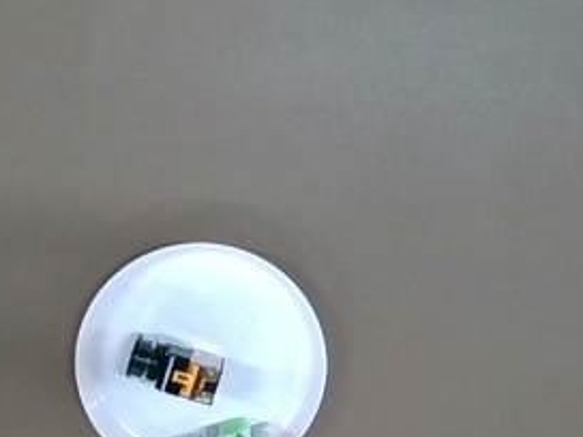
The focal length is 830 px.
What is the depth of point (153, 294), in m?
0.609
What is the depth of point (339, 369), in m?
0.626
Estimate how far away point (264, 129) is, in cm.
58.9
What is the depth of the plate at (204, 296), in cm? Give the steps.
True span ~ 18.4 cm
Edge pixels: (76, 363), (324, 363)
Span in the image = 324 - 76 = 248 px
Distance from the camera = focal length * true span / span in the image = 830 * 18.4 / 248 = 61.6 cm
